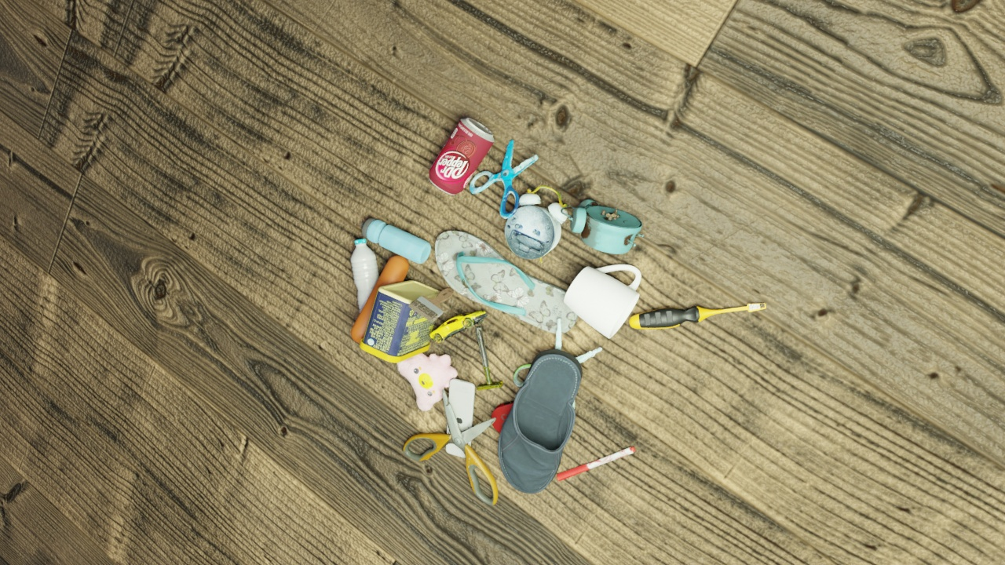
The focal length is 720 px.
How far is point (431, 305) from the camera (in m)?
1.15
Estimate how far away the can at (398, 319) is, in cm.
118.3
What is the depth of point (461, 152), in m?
1.11
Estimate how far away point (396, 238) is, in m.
1.20
